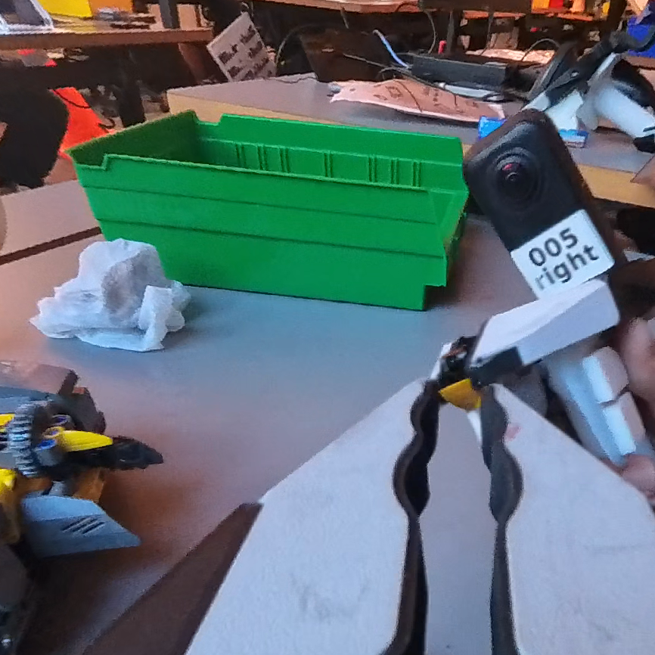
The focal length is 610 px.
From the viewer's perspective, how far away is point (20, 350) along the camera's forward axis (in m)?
0.480

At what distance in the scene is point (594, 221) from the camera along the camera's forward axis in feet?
0.883

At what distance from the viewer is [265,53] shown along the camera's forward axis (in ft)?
11.909

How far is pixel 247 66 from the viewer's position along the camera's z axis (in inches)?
139.53

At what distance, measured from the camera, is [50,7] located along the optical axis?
252.6 cm

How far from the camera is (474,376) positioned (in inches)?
5.97

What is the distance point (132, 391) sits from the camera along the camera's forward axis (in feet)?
1.394
